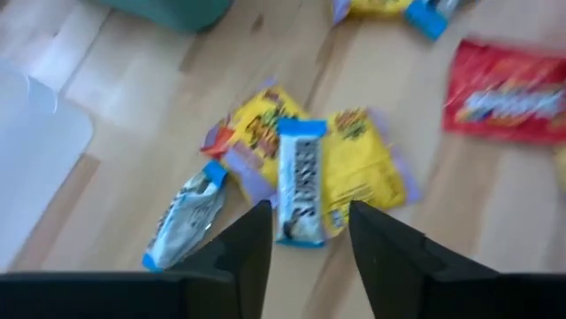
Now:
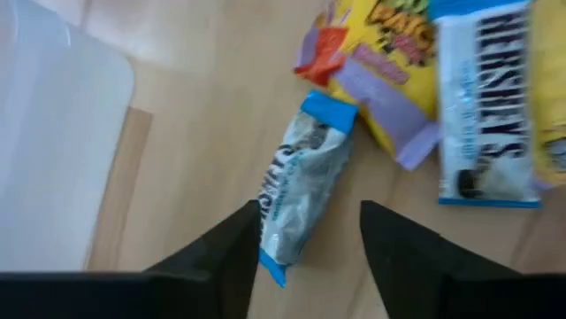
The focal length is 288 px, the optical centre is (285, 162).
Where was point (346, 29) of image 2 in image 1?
[234, 131]
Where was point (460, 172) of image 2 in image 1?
[284, 223]
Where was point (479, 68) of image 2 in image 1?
[295, 166]
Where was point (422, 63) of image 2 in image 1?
[272, 157]
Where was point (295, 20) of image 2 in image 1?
[211, 117]
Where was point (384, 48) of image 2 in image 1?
[252, 146]
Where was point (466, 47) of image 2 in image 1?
[290, 154]
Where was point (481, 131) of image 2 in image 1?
[295, 200]
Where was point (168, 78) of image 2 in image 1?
[118, 137]
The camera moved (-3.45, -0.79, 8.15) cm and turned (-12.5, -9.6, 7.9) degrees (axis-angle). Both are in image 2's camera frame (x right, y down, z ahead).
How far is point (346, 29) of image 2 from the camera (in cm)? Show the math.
In image 1: (234, 131)
Lens distortion: small
Corrected for the turn = (234, 131) rotated by (12.5, 9.6, -7.9) degrees = (273, 70)
Disparity in x = 273 - 346 = -73 px
Pixels from centre = 273 - 285 = -12 px
Depth = (focal length * move right - pixels from centre * move ahead) / disparity = (288 * (-3.45) - (-12) * 8.15) / (-73) = (-993.6 - (-97.8)) / (-73) = -895.8 / (-73) = 12.3 cm
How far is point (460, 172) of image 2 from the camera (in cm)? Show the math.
In image 1: (284, 223)
Lens distortion: small
Corrected for the turn = (284, 223) rotated by (12.5, 9.6, -7.9) degrees = (336, 156)
Disparity in x = 336 - 460 = -124 px
Pixels from centre = 336 - 285 = 51 px
Depth = (focal length * move right - pixels from centre * move ahead) / disparity = (288 * (-3.45) - 51 * 8.15) / (-124) = (-993.6 - 415.65) / (-124) = -1409.25 / (-124) = 11.4 cm
